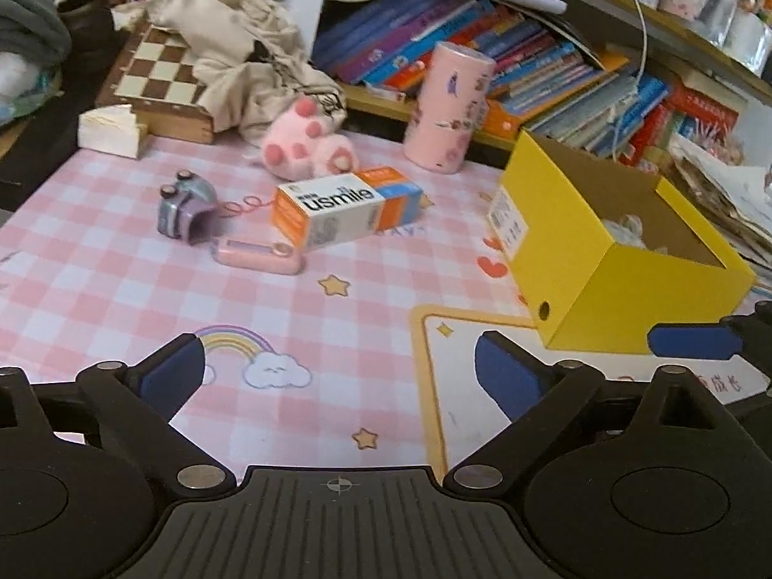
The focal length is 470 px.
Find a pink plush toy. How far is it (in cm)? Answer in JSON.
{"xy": [303, 146], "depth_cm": 47.3}
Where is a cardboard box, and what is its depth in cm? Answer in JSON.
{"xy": [594, 291], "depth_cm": 34.4}
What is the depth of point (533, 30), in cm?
66.5
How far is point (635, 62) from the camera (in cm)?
73.0
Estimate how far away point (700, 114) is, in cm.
71.6
